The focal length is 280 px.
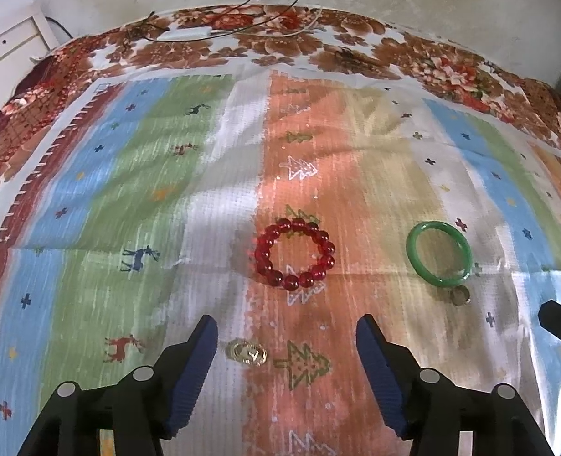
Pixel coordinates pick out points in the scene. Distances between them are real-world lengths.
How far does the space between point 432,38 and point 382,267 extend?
88.2cm

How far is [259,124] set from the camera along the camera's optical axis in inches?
14.33

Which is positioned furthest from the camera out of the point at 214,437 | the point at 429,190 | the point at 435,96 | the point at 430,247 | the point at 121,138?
the point at 435,96

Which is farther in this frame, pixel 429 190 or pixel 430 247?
pixel 429 190

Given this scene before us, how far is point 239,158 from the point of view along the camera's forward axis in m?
0.319

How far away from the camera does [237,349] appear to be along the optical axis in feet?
0.624

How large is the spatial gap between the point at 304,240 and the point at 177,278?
0.386ft

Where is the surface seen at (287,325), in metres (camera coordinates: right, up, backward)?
(0.005, -0.075, -0.207)

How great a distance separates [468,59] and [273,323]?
98.5 centimetres

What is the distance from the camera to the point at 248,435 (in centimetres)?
15.0

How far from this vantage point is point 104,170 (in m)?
0.298

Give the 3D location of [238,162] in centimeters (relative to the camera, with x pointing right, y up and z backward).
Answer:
(-4.9, 7.5, -31.4)

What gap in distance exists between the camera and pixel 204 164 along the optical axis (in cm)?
31.1

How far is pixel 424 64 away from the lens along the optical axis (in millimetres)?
596

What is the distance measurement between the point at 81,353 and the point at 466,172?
505 millimetres

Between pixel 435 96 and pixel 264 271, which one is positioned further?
pixel 435 96

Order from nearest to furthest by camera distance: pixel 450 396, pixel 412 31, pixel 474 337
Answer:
pixel 450 396, pixel 474 337, pixel 412 31

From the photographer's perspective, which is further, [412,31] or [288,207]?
[412,31]

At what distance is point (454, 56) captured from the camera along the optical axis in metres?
0.632

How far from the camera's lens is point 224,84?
0.437m

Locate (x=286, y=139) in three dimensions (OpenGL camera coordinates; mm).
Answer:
(8, 114, -346)

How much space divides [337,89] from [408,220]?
0.297 m

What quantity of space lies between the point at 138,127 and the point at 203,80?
0.168 metres
